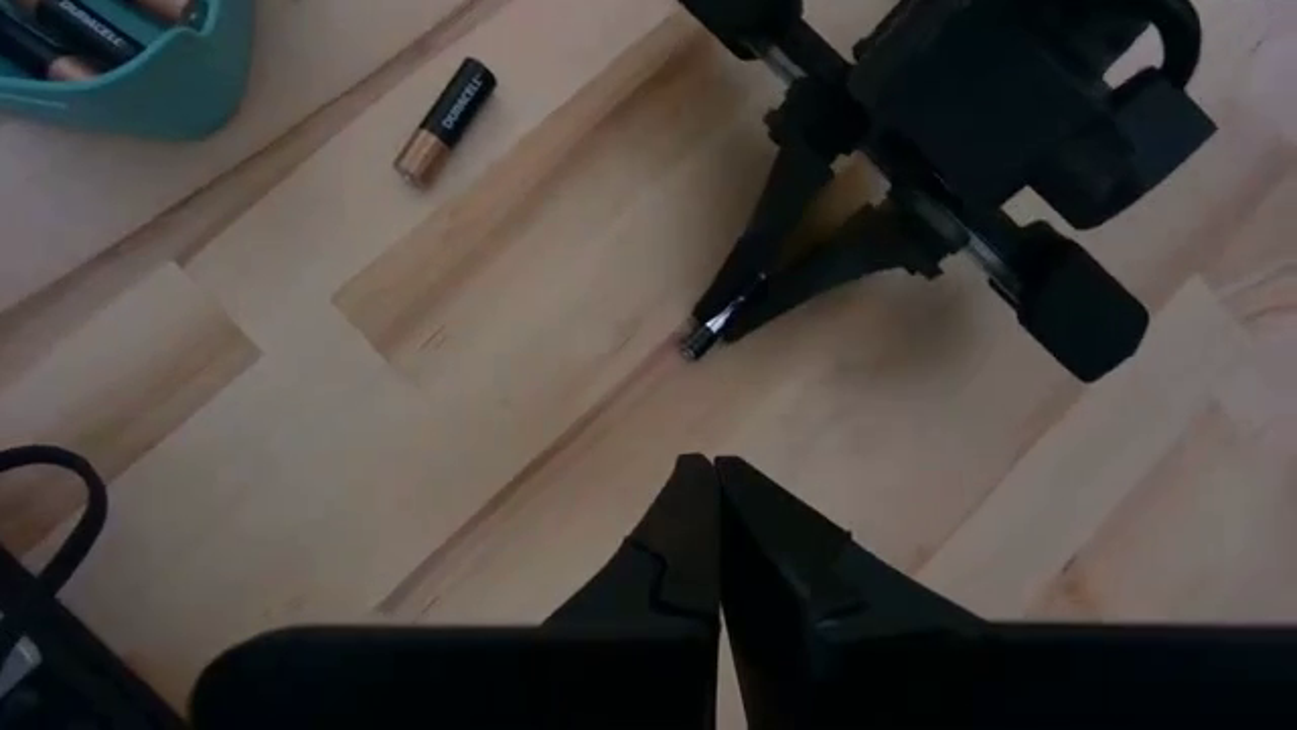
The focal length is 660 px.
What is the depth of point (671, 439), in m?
0.252
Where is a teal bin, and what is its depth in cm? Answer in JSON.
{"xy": [169, 98], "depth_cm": 19.8}
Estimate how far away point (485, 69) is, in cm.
23.5
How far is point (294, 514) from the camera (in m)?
0.230
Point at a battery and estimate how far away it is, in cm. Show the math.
Location: (442, 128)
Edge pixels: (407, 179), (485, 65)
Size in pixels = √((485 - 407)² + (179 - 65)²) = 138 px
Actual size ≈ 5.0 cm
Distance from the camera = focal length · actual size / size in pixels = 660 · 5.0 / 138 = 23.9 cm
